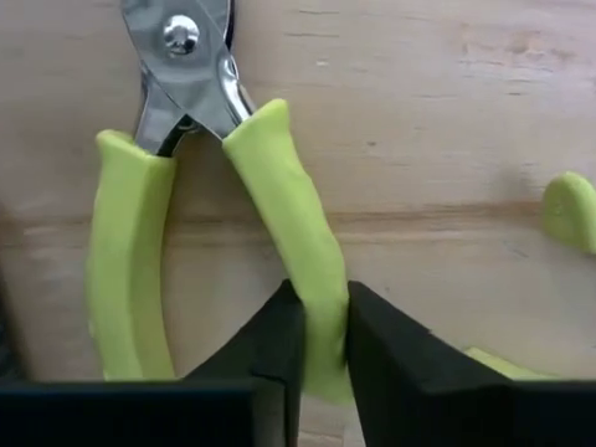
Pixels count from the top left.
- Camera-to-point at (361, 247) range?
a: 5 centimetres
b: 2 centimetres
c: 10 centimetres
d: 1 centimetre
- c
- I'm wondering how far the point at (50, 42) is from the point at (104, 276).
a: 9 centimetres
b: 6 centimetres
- b
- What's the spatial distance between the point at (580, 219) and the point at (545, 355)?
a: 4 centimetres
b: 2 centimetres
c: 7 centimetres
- a
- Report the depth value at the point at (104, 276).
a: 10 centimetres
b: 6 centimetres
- a
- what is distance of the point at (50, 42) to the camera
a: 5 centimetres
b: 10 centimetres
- b
